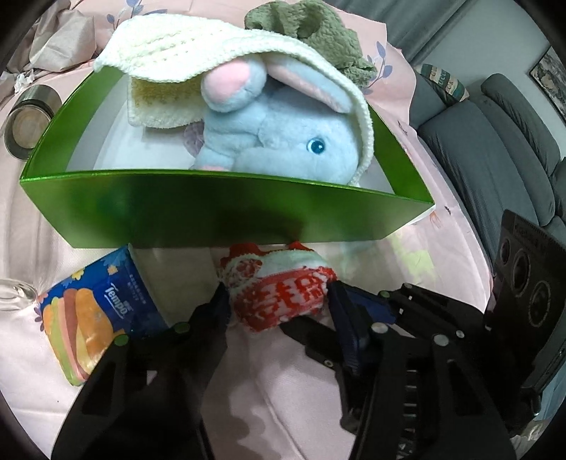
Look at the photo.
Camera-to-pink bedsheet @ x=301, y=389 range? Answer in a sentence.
The pink bedsheet @ x=301, y=389 appears at a camera distance of 10.9 centimetres.

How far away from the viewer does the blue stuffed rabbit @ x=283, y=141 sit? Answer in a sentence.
In this image, the depth of the blue stuffed rabbit @ x=283, y=141 is roughly 9.3 centimetres.

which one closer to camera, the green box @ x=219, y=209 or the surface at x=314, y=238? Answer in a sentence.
Between the surface at x=314, y=238 and the green box @ x=219, y=209, the nearer to the camera turns out to be the green box @ x=219, y=209.

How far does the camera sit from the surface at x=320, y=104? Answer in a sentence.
Measured from the camera, the surface at x=320, y=104 is 8.9 centimetres away.

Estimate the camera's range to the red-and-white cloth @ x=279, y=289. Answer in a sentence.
Looking through the camera, the red-and-white cloth @ x=279, y=289 is about 9.6 centimetres away.

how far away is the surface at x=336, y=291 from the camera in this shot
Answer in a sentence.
Seen from the camera, the surface at x=336, y=291 lies at a depth of 10.3 centimetres.

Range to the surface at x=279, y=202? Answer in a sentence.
The surface at x=279, y=202 has a depth from the camera of 10.0 centimetres.

